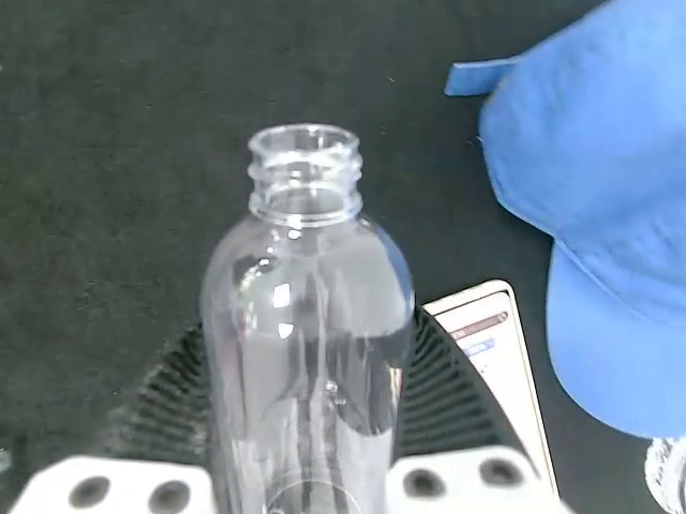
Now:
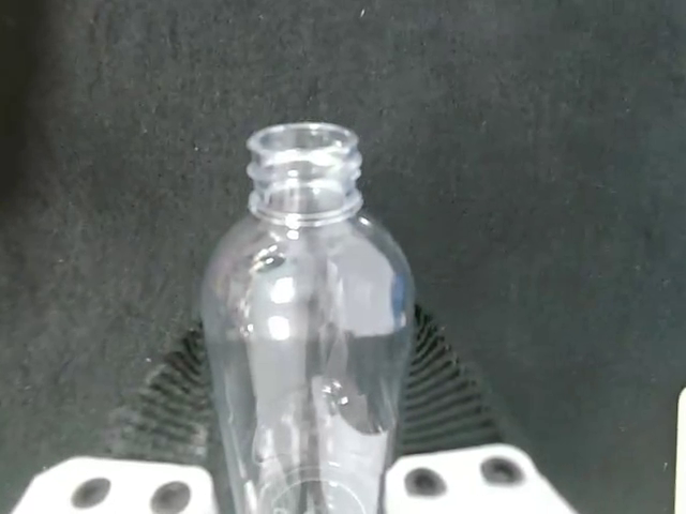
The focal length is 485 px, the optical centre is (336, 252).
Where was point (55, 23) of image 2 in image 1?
out of view
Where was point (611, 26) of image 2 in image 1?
[234, 35]
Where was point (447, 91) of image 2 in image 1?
[98, 118]
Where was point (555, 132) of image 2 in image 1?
[209, 133]
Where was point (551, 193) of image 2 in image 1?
[220, 185]
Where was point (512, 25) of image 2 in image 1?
[142, 51]
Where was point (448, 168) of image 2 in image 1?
[119, 183]
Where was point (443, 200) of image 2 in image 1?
[122, 212]
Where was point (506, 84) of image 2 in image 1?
[151, 102]
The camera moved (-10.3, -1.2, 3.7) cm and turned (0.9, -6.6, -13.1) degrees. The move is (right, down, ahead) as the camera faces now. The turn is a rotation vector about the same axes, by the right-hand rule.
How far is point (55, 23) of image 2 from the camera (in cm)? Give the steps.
Same point in image 1: out of view, so can't triangulate
Depth ≈ 16.2 cm
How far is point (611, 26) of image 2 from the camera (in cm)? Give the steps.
Same point in image 1: (234, 35)
Lens distortion: small
Without the rotation = (234, 35) rotated by (-0.9, 6.6, 13.1) degrees = (341, 36)
Disparity in x = 341 − 611 = -270 px
Pixels from centre = 341 − 336 = 5 px
Depth = (focal length × move right − pixels from centre × move ahead) / disparity = (485 × (-10.3) − 5 × 3.7) / (-270) = (-4995.5 − 18.5) / (-270) = -5014 / (-270) = 18.6 cm
